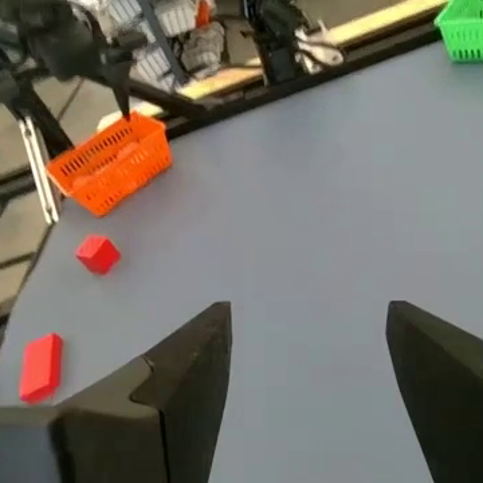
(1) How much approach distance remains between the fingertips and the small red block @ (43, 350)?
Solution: 241 millimeters from the fingertips.
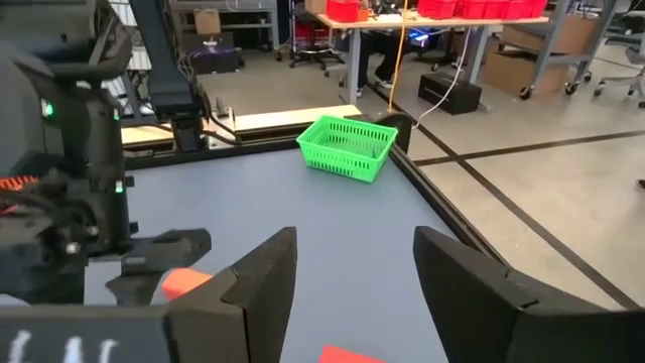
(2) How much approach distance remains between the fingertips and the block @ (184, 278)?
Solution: 193 millimeters from the fingertips.
